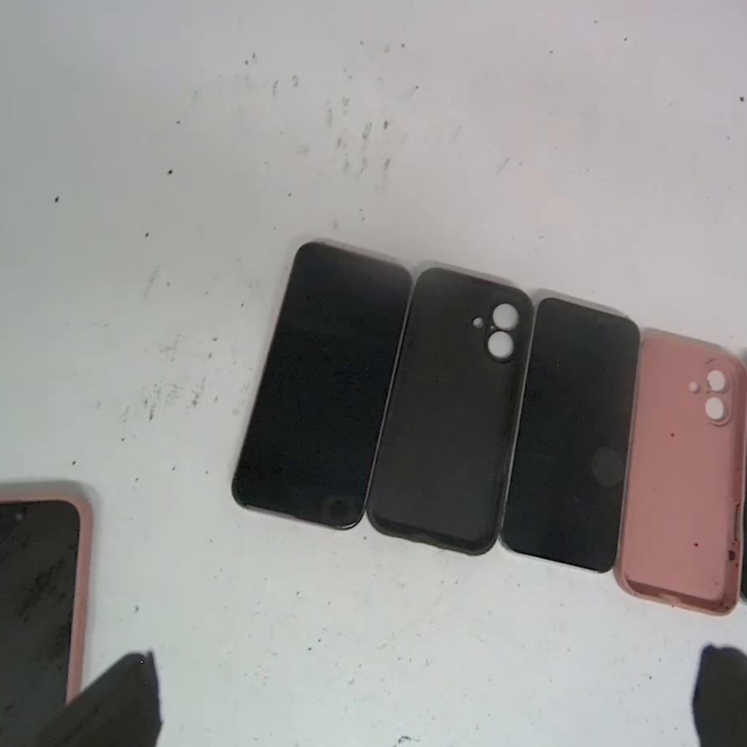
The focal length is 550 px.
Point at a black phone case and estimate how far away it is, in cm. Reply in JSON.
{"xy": [439, 475], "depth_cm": 31.1}
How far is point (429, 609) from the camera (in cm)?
29.9
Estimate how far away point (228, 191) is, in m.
0.336
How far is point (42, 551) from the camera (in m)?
0.263
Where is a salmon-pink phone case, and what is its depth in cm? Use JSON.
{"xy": [680, 564], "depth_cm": 32.8}
